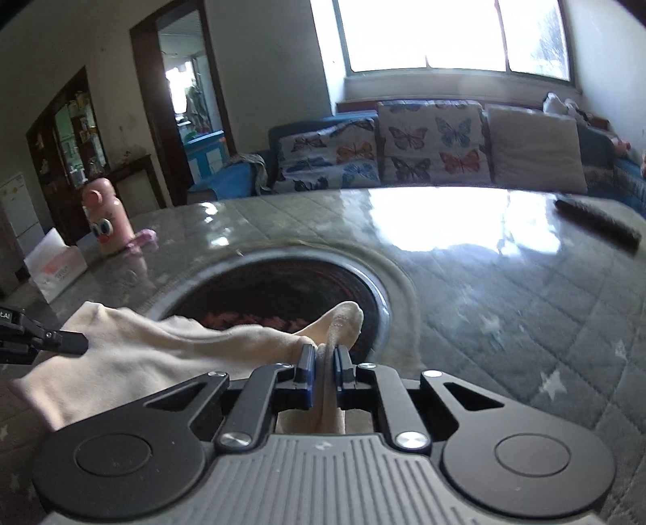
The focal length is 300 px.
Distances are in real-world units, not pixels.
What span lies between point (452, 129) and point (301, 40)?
3.667 feet

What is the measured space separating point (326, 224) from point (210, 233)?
0.197m

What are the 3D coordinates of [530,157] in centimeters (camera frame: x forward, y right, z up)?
(125.0, 113.6, 67.0)

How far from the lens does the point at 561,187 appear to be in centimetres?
118.7

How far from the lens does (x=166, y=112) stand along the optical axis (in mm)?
2169

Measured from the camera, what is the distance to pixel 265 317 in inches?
10.92

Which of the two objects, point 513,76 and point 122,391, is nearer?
point 122,391

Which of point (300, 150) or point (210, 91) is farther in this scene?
point (210, 91)

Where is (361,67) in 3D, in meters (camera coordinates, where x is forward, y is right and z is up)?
(2.091, 0.336, 1.827)

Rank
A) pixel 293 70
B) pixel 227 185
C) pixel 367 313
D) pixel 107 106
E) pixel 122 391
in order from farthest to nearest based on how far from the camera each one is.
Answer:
1. pixel 107 106
2. pixel 293 70
3. pixel 227 185
4. pixel 367 313
5. pixel 122 391

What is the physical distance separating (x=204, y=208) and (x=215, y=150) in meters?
3.228

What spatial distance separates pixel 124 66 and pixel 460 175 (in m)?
2.951

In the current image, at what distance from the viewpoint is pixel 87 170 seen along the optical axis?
2.481m

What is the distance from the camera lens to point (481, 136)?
4.398ft

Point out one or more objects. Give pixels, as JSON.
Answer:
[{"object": "dark remote", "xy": [597, 225]}, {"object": "tissue pack", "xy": [56, 266]}]

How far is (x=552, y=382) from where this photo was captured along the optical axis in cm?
15.4

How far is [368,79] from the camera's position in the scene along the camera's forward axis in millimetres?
2021

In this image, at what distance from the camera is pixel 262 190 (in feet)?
5.493
